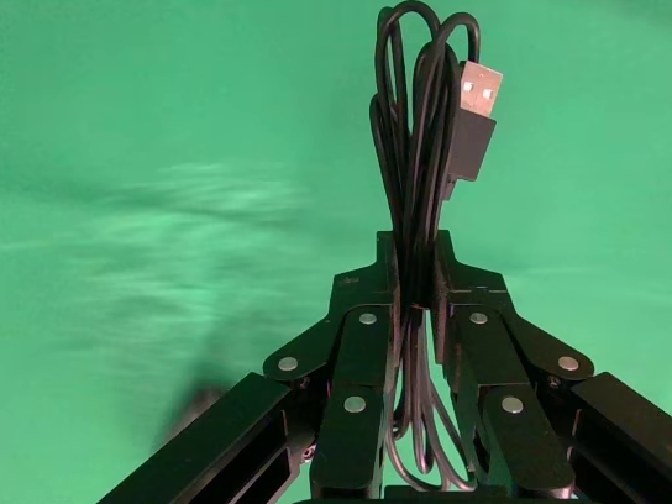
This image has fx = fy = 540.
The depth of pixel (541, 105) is 11.7 in.
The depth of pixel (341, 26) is 10.7 in.
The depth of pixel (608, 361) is 13.4 in.
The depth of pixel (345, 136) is 11.2 in.
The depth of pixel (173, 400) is 12.0 in.
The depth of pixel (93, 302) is 11.3 in.
